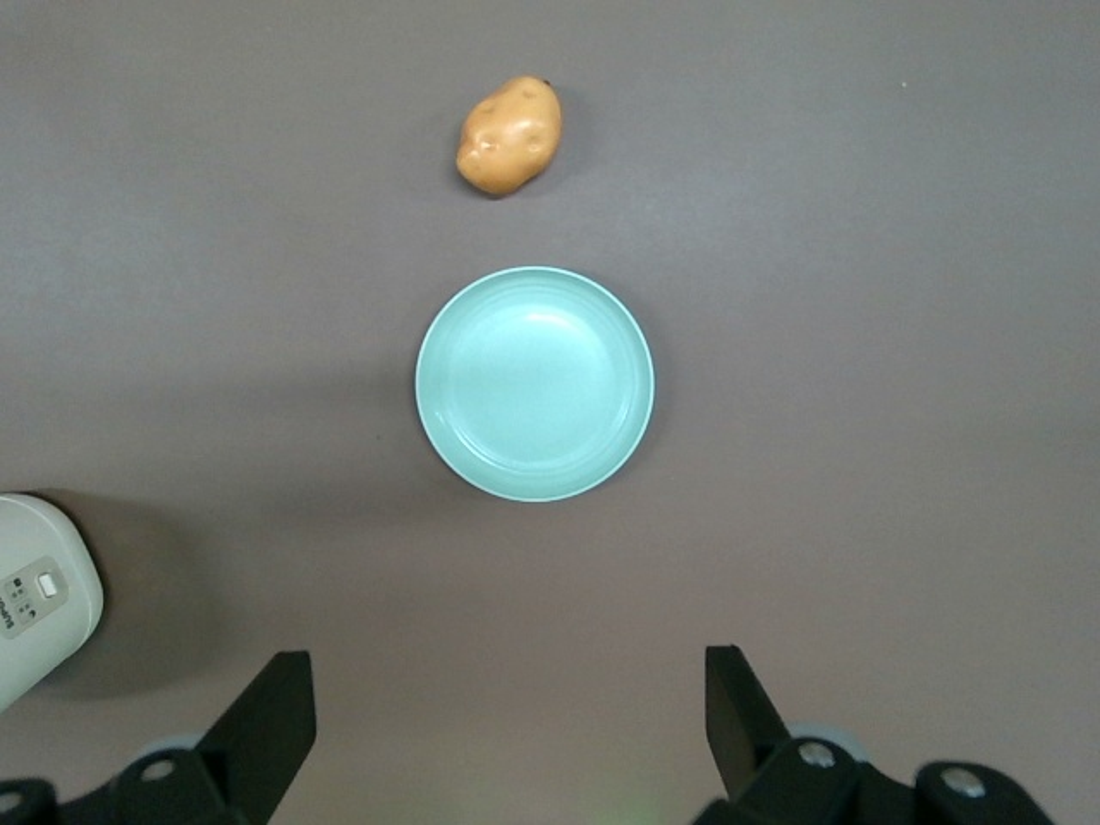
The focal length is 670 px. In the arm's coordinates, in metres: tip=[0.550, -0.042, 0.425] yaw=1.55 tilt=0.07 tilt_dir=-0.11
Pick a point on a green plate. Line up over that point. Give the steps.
Green plate: at (535, 384)
Spot straight below the gripper: (551, 378)
Offset right in the picture ~ -0.014 m
Offset up in the picture ~ -0.004 m
Picture right, in the arm's axes = (cos(yaw), sin(yaw)) = (cos(1.55), sin(1.55)) = (0.021, 1.000)
Picture up, in the arm's axes = (-sin(yaw), cos(yaw)) = (-1.000, 0.021)
Move = offset right * picture right + offset up * picture up = -0.014 * (0.021, 1.000) + (-0.004) * (-1.000, 0.021) = (0.004, -0.014) m
Goal = tip + move = (0.550, -0.042) + (0.004, -0.014) = (0.554, -0.056) m
Length of the move = sqrt(0.004**2 + (-0.014)**2) = 0.015 m
Lined up before moving (within 0.02 m)? 0.015 < 0.02, so yes
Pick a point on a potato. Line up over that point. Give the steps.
Potato: at (511, 136)
Spot straight below the gripper: (551, 378)
Offset right in the picture ~ -0.025 m
Offset up in the picture ~ 0.189 m
Picture right, in the arm's axes = (cos(yaw), sin(yaw)) = (cos(1.55), sin(1.55)) = (0.021, 1.000)
Picture up, in the arm's axes = (-sin(yaw), cos(yaw)) = (-1.000, 0.021)
Move = offset right * picture right + offset up * picture up = -0.025 * (0.021, 1.000) + 0.189 * (-1.000, 0.021) = (-0.190, -0.021) m
Goal = tip + move = (0.550, -0.042) + (-0.190, -0.021) = (0.360, -0.063) m
Length of the move = sqrt((-0.190)**2 + (-0.021)**2) = 0.191 m
Lined up before moving (within 0.02 m)? 0.191 >= 0.02, so no
